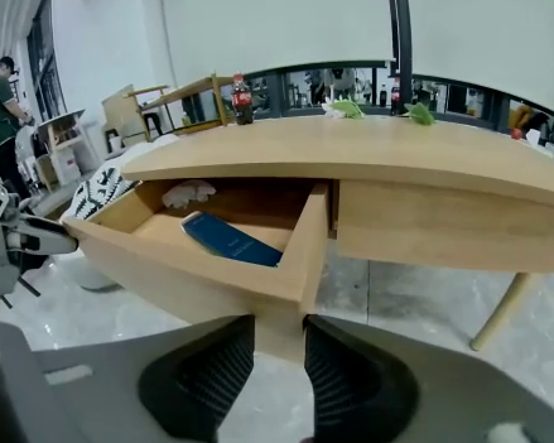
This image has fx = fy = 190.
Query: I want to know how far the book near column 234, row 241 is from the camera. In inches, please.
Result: The book near column 234, row 241 sits about 8.4in away.
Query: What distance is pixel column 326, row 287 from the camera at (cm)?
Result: Somewhere near 56.1cm.
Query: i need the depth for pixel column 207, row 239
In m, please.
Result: Around 0.225m.
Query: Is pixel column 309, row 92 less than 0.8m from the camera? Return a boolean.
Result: False
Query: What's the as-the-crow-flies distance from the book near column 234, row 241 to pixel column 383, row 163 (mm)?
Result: Estimated: 170mm.
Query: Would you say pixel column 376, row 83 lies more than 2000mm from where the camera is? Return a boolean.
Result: False
